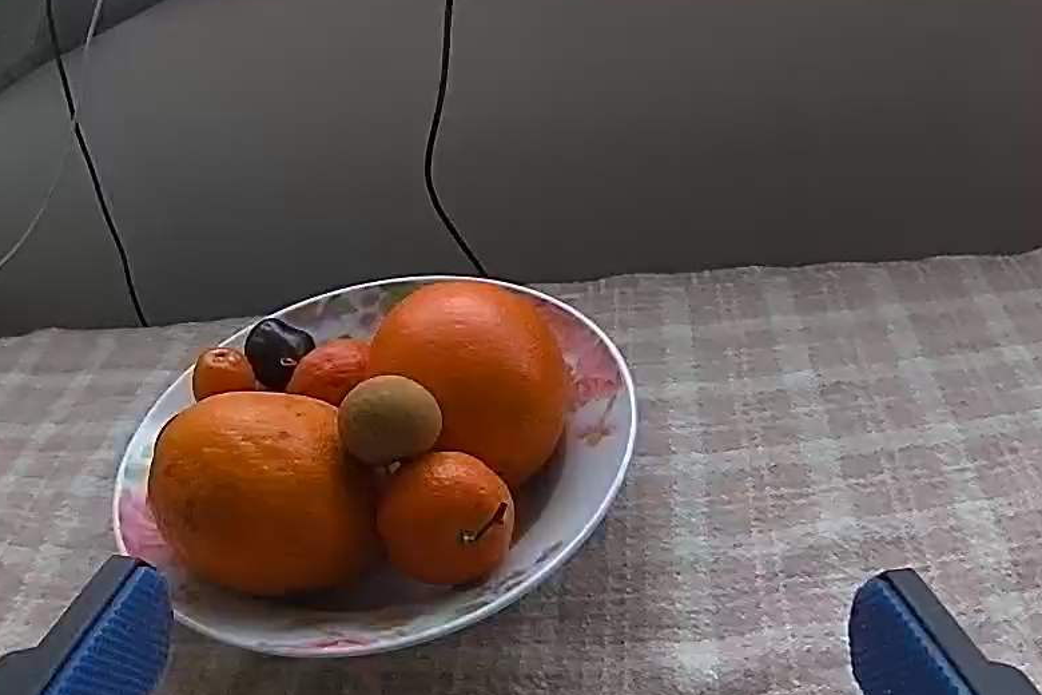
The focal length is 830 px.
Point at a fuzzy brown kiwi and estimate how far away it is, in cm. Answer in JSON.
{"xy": [389, 416], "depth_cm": 21.6}
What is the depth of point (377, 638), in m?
0.198
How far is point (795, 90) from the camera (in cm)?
44.2
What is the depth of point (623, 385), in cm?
26.3
